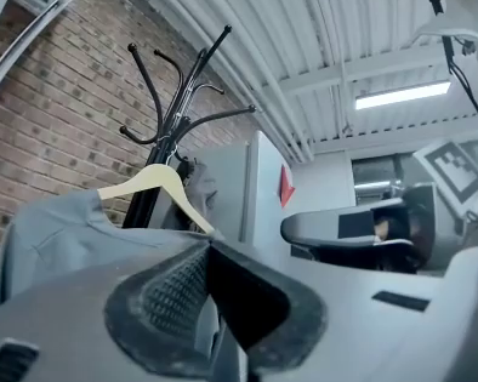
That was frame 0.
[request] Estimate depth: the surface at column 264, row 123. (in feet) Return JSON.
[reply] {"result_ft": 8}
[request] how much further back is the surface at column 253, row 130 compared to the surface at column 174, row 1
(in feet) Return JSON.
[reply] {"result_ft": 5}
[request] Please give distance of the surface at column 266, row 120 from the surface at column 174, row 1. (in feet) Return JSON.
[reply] {"result_ft": 6}
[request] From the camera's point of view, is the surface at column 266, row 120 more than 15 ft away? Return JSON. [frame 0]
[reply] {"result": false}
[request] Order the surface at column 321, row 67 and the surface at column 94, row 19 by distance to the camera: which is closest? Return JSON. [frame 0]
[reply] {"result": "surface at column 94, row 19"}
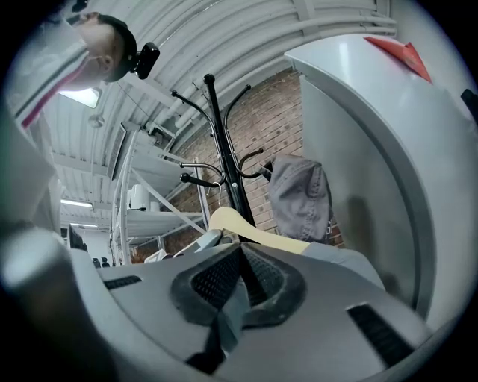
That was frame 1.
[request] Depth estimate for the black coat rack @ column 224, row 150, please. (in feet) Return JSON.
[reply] {"result_ft": 1}
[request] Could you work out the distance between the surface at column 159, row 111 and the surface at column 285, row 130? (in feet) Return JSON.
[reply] {"result_ft": 6}
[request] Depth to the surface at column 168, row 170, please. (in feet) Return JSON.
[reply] {"result_ft": 3}
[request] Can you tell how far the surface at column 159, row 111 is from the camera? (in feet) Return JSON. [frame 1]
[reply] {"result_ft": 4}
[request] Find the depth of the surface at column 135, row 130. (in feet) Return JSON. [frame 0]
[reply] {"result_ft": 3}
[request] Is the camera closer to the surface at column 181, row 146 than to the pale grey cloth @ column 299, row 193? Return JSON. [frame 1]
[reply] {"result": false}
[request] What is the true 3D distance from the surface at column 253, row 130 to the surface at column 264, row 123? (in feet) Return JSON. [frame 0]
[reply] {"result_ft": 1}
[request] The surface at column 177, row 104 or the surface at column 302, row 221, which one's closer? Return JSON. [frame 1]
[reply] {"result": "surface at column 302, row 221"}
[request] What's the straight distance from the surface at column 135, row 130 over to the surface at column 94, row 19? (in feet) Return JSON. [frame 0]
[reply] {"result_ft": 2}
